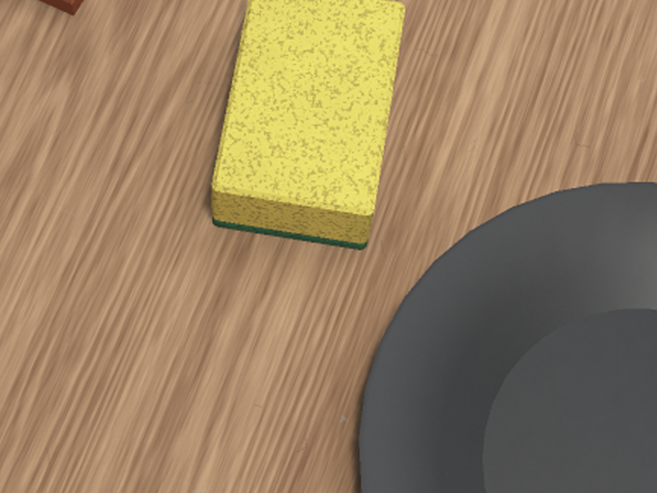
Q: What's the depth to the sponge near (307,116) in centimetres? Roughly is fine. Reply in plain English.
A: The camera is 75cm from the sponge near (307,116).
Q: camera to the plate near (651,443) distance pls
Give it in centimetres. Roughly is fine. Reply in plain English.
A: It's 73cm away.
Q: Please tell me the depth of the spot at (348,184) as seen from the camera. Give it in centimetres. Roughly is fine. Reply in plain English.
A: Looks like 73cm.
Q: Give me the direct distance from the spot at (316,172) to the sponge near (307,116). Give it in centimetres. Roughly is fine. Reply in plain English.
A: About 3cm apart.
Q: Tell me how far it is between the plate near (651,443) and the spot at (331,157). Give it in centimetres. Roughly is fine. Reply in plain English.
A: Roughly 18cm.
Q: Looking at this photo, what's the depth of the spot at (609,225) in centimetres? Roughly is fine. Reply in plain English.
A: Its depth is about 76cm.
